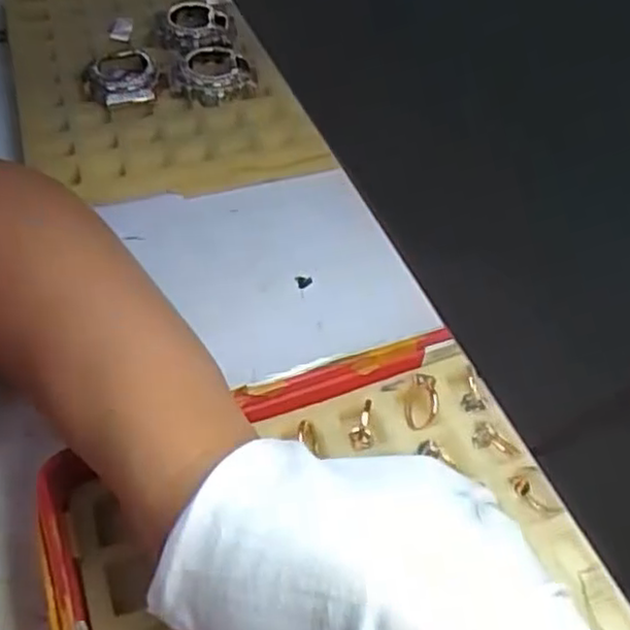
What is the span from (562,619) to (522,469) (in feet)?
0.376

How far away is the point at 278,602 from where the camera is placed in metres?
0.177

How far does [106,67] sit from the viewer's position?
0.429m

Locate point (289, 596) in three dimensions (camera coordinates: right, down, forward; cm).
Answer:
(-0.6, 6.7, 17.6)

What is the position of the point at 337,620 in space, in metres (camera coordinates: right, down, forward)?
(0.005, 0.070, 0.169)

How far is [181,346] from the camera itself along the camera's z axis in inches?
10.46

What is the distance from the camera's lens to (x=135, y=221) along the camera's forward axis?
382mm

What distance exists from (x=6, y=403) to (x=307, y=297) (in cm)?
15.1

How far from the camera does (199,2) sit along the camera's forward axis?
480 mm

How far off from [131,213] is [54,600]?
0.690 ft

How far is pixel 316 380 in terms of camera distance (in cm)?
29.6

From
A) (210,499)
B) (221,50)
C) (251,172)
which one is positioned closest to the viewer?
(210,499)

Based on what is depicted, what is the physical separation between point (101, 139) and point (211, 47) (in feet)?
0.328

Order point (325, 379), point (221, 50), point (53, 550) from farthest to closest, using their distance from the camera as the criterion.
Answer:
point (221, 50) > point (325, 379) > point (53, 550)

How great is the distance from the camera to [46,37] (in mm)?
451

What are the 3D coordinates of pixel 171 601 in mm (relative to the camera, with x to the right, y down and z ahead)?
(-38, 76, 193)

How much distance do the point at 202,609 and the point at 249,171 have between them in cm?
26.9

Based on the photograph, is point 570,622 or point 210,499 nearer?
point 570,622

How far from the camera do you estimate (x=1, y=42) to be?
1.552ft

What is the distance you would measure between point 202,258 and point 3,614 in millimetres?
185

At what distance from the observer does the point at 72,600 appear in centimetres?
23.9

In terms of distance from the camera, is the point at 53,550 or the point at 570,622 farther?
the point at 53,550

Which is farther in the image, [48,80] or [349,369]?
[48,80]
